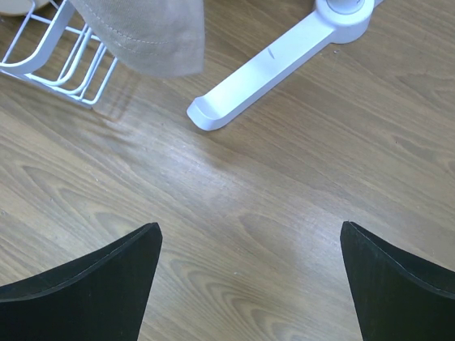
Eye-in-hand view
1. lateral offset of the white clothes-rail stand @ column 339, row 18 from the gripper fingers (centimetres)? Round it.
right: 8
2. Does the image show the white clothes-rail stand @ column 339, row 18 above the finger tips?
yes
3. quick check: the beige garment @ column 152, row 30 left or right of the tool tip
left
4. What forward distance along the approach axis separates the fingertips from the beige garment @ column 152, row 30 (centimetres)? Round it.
8
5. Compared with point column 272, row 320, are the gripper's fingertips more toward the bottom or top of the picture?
top
